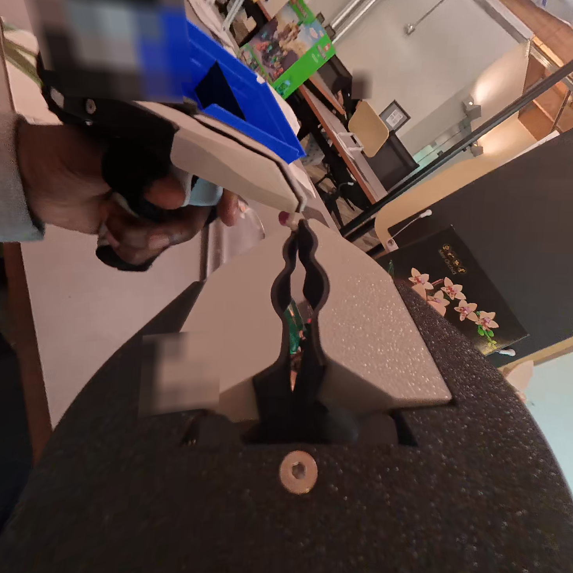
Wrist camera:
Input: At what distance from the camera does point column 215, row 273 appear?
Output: 3.9 inches
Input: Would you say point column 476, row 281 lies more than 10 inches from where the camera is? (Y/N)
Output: Y
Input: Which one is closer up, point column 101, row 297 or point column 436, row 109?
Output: point column 101, row 297
